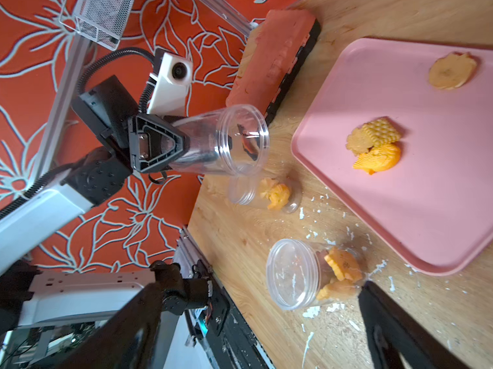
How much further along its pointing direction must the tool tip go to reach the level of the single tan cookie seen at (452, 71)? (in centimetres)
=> 21.1
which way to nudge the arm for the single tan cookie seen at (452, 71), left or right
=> right
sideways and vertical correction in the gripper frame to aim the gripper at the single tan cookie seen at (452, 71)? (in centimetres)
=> 21.9 to the right, 7.0 up
